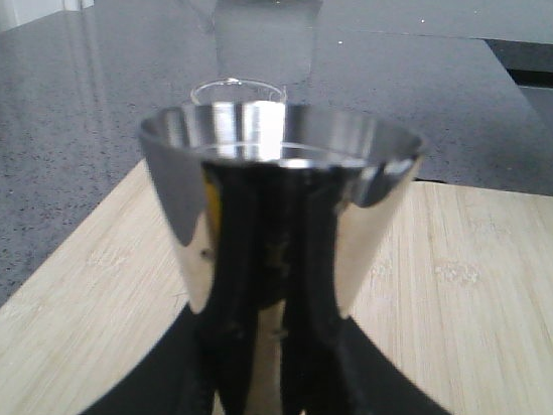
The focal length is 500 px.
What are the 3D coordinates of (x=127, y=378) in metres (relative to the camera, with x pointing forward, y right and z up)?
(0.070, -0.021, -0.024)

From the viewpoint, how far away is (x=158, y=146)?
0.068 m

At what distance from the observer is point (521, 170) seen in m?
0.366

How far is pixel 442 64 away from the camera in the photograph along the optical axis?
0.582m

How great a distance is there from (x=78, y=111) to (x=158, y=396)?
413mm

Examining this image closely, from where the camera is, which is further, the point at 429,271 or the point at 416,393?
the point at 429,271

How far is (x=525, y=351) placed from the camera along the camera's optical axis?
0.200 m

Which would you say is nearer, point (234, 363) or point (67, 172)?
point (234, 363)

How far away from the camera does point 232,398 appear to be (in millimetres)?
88

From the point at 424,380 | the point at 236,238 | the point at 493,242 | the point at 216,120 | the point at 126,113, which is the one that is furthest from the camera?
the point at 126,113

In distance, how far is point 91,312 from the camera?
0.681 feet

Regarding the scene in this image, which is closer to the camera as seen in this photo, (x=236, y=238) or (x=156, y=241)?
(x=236, y=238)

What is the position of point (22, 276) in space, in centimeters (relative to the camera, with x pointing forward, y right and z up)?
(25.1, -12.8, -3.5)

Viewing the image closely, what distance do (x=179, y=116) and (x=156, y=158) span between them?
3.1 centimetres

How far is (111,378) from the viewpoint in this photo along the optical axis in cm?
18.2

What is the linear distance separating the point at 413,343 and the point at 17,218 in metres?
0.230

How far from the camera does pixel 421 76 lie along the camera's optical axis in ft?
1.781

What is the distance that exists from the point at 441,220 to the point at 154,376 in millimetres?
230

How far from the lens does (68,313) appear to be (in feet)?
0.678

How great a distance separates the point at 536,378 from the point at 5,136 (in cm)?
38.0

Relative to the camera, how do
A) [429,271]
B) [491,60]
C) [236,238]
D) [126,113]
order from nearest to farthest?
[236,238] → [429,271] → [126,113] → [491,60]

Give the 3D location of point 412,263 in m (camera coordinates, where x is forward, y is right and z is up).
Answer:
(0.242, 0.065, -0.027)
